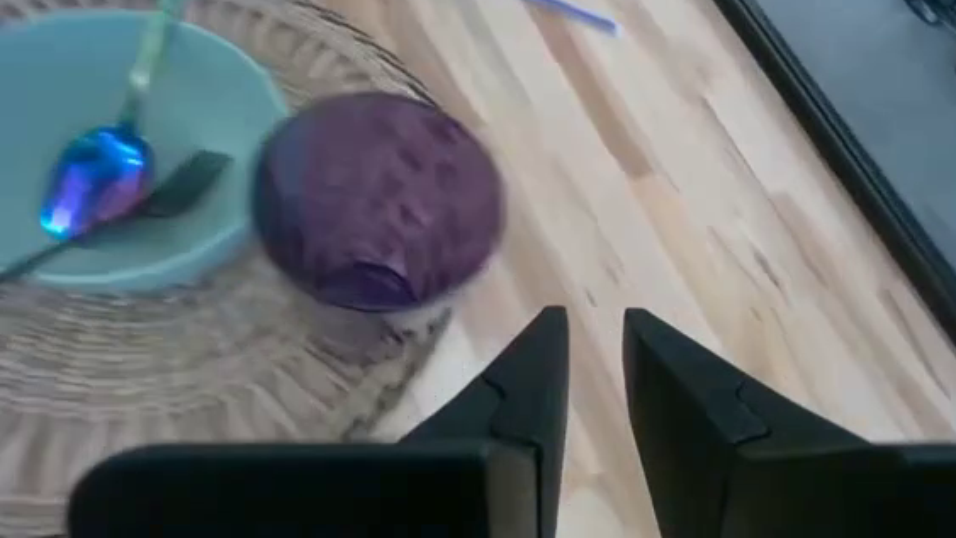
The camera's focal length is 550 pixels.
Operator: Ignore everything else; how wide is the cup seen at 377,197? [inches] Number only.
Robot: 4
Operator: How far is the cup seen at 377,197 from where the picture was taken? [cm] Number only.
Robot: 20
